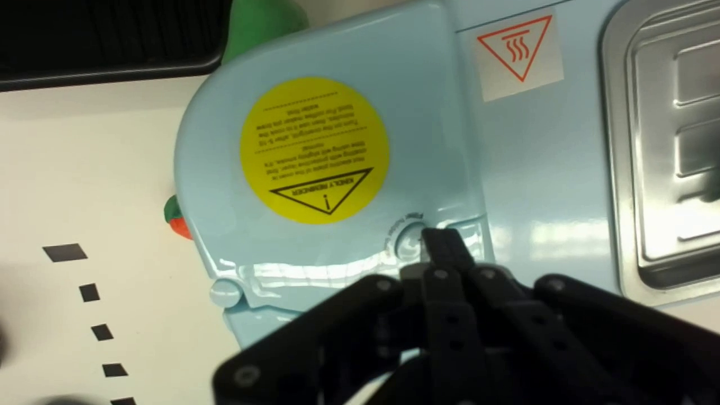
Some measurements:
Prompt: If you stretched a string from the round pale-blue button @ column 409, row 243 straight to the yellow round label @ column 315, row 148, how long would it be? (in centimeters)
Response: 6.2 cm.

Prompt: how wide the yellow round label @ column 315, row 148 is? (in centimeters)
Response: 6.5 cm.

